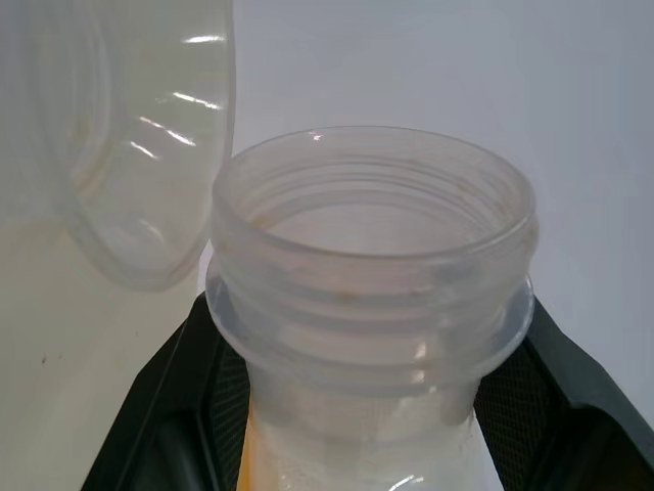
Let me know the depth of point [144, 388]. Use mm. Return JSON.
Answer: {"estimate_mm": 61}
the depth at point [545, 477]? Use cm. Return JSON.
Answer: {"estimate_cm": 6.3}
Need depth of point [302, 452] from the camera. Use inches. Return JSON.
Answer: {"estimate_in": 3.1}
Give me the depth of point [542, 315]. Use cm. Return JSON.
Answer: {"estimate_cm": 7.1}
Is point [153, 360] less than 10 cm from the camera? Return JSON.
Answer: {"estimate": true}
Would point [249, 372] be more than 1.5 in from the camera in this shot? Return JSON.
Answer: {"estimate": true}
